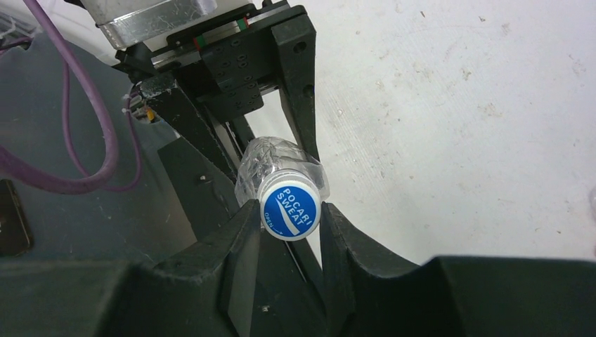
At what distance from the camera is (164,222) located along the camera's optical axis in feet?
1.743

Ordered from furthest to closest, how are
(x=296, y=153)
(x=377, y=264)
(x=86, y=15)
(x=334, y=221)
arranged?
(x=86, y=15)
(x=296, y=153)
(x=334, y=221)
(x=377, y=264)

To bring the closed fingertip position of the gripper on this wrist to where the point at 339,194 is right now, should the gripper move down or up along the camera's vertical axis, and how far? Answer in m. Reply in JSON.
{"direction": "down", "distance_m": 0.025}

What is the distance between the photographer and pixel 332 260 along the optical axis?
10.2 cm

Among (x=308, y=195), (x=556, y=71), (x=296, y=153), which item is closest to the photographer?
(x=308, y=195)

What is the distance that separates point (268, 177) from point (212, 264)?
0.264 feet

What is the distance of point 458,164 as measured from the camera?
18.56 inches

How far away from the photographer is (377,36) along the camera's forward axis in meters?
0.513

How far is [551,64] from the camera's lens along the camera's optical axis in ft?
1.528

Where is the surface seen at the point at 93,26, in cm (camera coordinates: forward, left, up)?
(37.4, 25.2, 17.6)

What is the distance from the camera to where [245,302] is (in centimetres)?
10.5

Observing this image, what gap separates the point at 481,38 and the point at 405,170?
0.247 m

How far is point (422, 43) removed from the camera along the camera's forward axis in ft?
1.640

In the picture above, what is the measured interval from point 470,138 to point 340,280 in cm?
47.2

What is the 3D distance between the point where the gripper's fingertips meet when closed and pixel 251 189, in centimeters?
4.1

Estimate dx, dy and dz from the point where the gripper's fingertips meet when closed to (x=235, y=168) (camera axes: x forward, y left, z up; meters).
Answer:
(0.059, 0.038, 0.018)

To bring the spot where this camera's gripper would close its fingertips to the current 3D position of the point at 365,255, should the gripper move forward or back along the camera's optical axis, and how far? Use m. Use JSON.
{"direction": "back", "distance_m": 0.069}

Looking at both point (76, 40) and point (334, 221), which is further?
point (76, 40)

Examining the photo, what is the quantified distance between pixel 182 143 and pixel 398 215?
1.265ft

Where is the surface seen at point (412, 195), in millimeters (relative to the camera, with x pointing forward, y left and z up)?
(477, -183, -43)

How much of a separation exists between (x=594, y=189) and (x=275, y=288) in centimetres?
49.8

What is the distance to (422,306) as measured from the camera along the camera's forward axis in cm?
4.0

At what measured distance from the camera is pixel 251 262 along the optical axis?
0.389 feet

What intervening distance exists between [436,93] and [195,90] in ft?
1.382

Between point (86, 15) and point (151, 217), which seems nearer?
point (86, 15)

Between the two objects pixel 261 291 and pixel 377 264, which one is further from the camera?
pixel 261 291

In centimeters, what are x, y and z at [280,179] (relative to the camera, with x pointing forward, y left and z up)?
(14.3, 0.7, -0.5)
